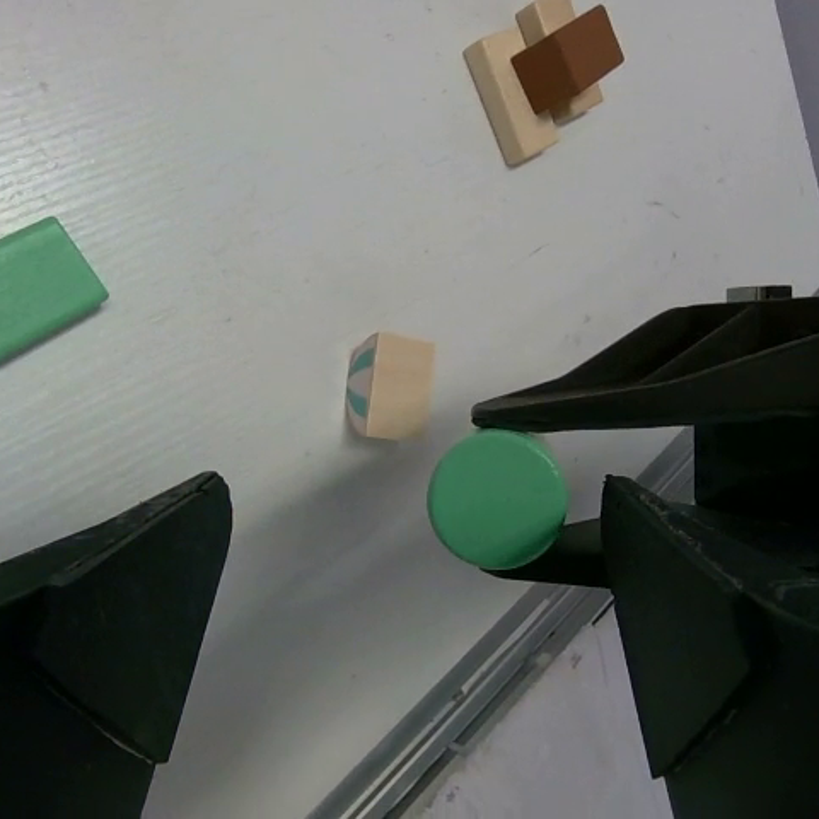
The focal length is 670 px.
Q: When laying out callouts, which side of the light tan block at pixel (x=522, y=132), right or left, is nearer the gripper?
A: left
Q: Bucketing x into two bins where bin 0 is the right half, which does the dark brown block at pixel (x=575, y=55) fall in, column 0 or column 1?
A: column 0
